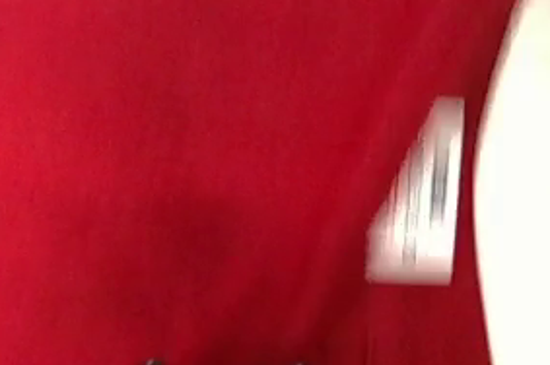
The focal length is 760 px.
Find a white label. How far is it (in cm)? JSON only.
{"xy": [420, 210], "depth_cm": 15.6}
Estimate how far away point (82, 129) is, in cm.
15.9
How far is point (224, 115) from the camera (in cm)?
15.5
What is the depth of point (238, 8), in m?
0.152
